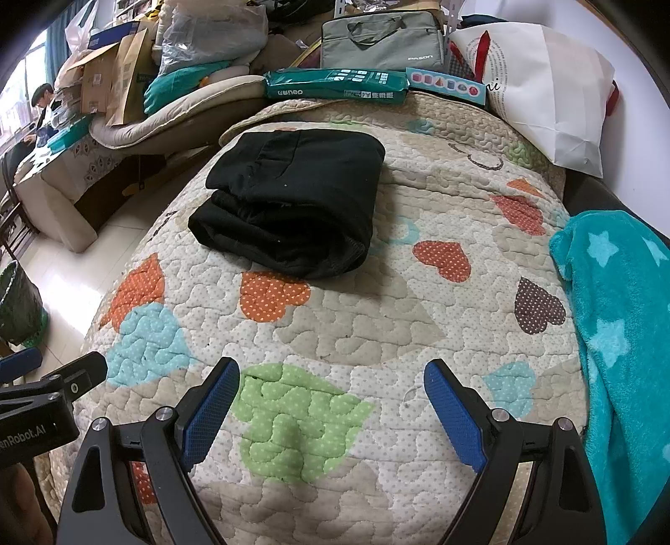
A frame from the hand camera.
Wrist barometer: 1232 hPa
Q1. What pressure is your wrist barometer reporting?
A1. 1232 hPa

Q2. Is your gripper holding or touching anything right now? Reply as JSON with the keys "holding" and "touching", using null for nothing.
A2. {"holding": null, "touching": null}

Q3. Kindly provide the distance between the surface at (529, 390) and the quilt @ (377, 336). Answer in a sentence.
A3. The distance is about 150 mm.

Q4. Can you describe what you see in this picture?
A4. A folded black garment lies on a patterned quilt with colourful hearts, with a teal star-print blanket to the right, bags and boxes piled behind, and open gripper jaws with blue pads in the foreground.

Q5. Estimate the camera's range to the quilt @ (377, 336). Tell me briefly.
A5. Maybe 197 mm.

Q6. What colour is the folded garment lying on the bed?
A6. The folded garment is black.

